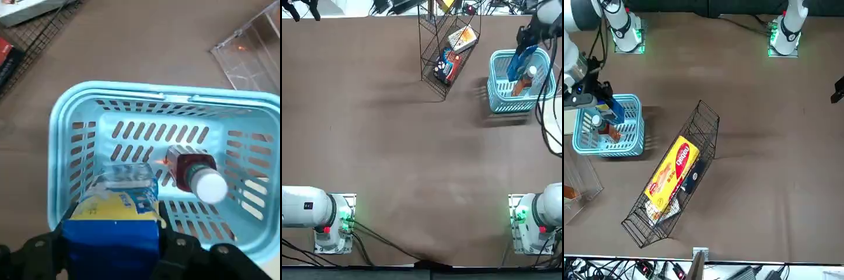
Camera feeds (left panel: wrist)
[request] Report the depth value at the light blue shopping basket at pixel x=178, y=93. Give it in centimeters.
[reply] 28.4 centimeters.
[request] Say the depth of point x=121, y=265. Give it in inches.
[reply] 4.5 inches.
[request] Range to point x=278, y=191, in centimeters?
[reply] 30.5 centimeters.
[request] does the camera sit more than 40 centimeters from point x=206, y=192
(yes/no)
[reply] No.
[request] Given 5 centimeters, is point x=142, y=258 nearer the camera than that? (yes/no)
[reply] No.
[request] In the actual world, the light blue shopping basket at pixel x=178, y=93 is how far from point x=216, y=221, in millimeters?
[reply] 235 millimeters.
